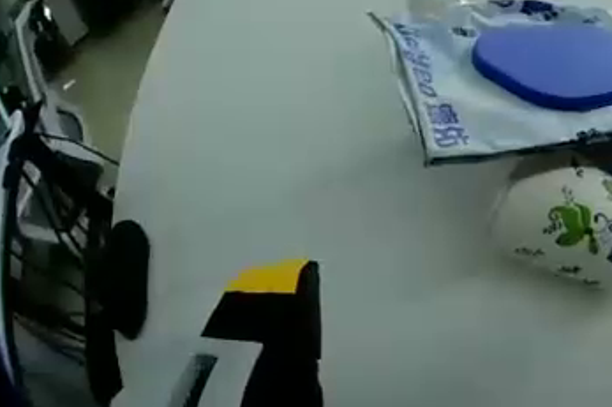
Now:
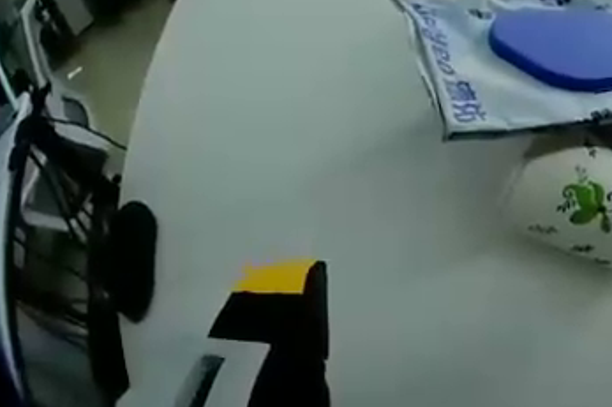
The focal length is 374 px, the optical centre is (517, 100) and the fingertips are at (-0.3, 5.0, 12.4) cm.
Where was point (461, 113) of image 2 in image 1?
[442, 138]
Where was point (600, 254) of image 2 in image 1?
[589, 275]
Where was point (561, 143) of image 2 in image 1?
[548, 164]
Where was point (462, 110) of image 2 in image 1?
[444, 134]
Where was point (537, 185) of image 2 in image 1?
[522, 208]
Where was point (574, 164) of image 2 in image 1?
[560, 186]
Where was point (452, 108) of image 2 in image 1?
[433, 133]
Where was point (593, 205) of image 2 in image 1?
[580, 227]
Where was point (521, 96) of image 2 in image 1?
[505, 117]
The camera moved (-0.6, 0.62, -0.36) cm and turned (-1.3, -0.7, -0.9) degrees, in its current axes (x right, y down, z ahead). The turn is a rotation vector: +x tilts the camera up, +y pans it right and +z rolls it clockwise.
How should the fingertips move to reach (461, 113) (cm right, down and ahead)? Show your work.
In image 1: (442, 138)
Lens distortion: small
Corrected for the turn = (442, 138) rotated by (1.3, 0.7, 0.9) degrees = (446, 128)
Parallax in x = 446 - 461 = -15 px
Pixels from centre = 446 - 517 = -71 px
Depth = (focal length · move right - pixels from centre · move ahead) / parallax = (374 · (-0.6) - (-71) · (-0.36)) / (-15) = (-224.4 - 25.56) / (-15) = -249.96 / (-15) = 16.7 cm
Right of the camera = (x - centre x) · depth / focal length = (461 - 517) · 16.7 / 374 = -2.5 cm
Down from the camera = (y - centre y) · depth / focal length = (113 - 100) · 16.7 / 374 = 0.6 cm
From the fingertips = (right, down, depth) - fingertips = (-2.5, 0.6, 16.7) - (-0.3, 5.0, 12.4) = (-2.2, -4.4, 4.3) cm
Between the fingers? no
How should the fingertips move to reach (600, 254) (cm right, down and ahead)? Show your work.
In image 1: (589, 275)
Lens distortion: too large to triangulate
Depth ≈ 17.9 cm
Right of the camera ≈ 4.3 cm
Down from the camera ≈ 8.0 cm
From the fingertips = (right, down, depth) - fingertips = (4.3, 8.0, 17.9) - (-0.3, 5.0, 12.4) = (4.6, 3.0, 5.5) cm
Between the fingers? no
